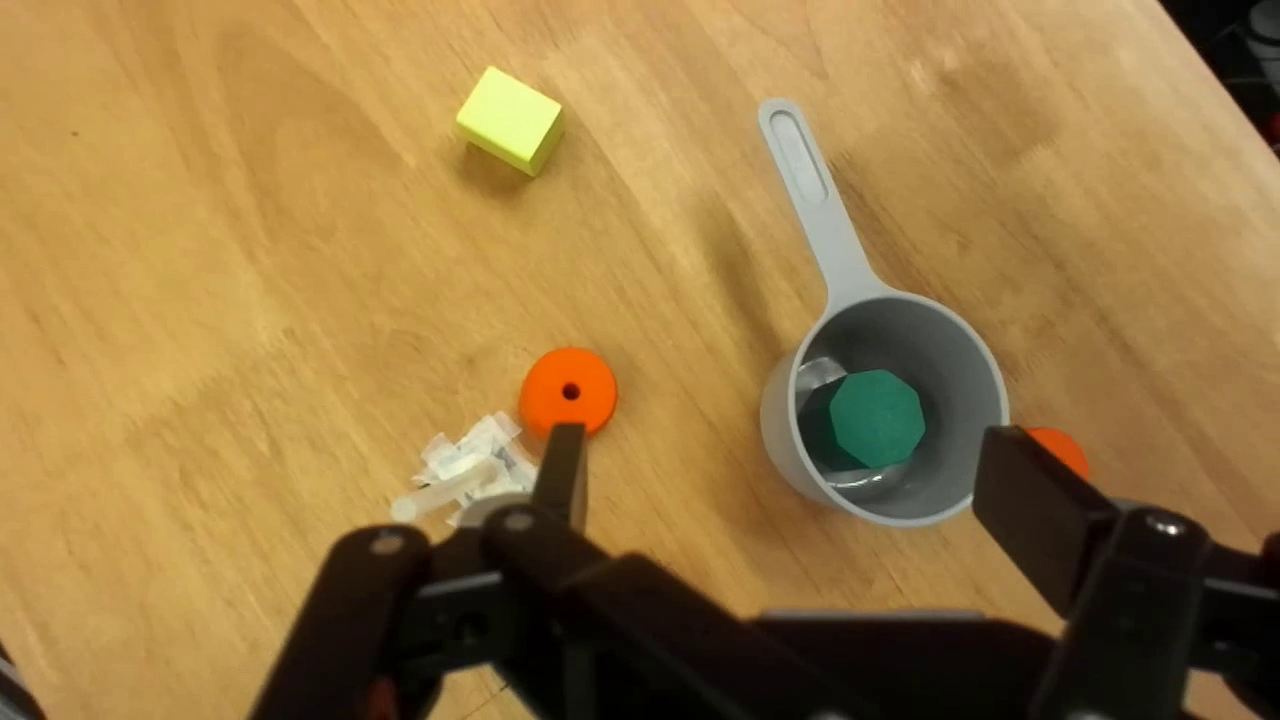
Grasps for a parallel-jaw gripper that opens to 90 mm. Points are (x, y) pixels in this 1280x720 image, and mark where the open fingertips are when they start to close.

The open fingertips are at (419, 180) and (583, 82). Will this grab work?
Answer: Yes

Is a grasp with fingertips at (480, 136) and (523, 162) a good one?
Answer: No

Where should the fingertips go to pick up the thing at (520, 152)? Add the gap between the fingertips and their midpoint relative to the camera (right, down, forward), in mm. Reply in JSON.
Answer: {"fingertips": [[454, 103], [569, 169]], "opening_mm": 57, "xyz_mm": [-57, -98, 317]}

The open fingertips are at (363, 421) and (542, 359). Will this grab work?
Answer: No

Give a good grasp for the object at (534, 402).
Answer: [[501, 370], [636, 416]]

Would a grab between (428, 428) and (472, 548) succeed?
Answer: Yes

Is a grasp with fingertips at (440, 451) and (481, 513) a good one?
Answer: Yes

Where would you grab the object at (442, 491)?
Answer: [[434, 454], [463, 524]]

